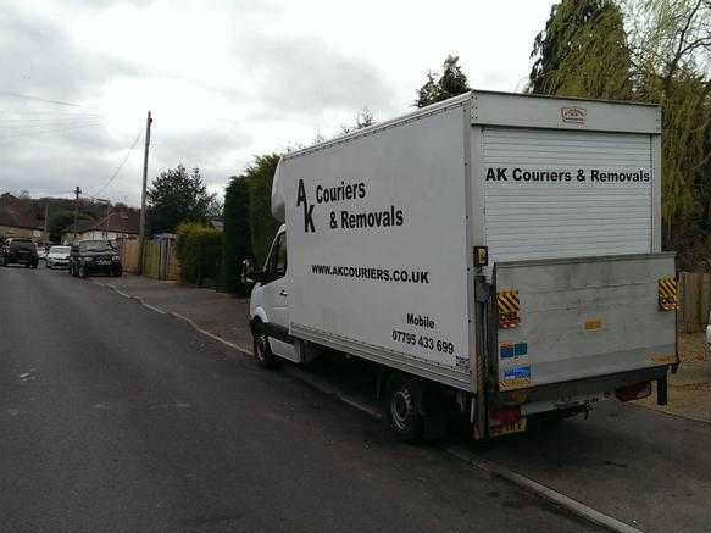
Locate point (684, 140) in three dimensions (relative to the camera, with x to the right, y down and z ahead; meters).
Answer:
(6.39, -2.44, 13.10)

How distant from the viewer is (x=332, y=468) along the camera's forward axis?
558 centimetres

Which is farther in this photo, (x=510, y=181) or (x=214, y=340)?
(x=214, y=340)

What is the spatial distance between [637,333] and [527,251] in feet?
3.98

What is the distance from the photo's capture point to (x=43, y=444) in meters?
6.13

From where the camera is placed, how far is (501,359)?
5172 millimetres

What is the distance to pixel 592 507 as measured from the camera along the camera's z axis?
15.4 ft

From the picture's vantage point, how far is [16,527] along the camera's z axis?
438 cm

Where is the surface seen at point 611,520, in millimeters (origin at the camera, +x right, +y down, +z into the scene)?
(1677, 1663, 4448)

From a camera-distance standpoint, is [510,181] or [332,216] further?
[332,216]

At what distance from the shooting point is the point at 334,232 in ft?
24.1

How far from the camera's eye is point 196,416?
7203 millimetres

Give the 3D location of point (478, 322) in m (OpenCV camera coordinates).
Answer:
(0.93, 0.42, 5.18)

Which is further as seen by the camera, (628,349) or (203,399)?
(203,399)

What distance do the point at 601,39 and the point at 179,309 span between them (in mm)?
12291

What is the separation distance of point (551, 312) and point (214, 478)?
2870mm

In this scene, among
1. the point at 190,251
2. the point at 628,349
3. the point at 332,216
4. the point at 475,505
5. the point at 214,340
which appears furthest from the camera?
the point at 190,251

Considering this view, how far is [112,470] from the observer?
547cm

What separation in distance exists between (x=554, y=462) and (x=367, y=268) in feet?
8.00

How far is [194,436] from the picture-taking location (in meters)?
6.46

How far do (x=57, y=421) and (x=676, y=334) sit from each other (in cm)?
582

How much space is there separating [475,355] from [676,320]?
6.58ft

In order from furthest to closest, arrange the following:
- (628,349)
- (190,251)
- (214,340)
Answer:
(190,251), (214,340), (628,349)
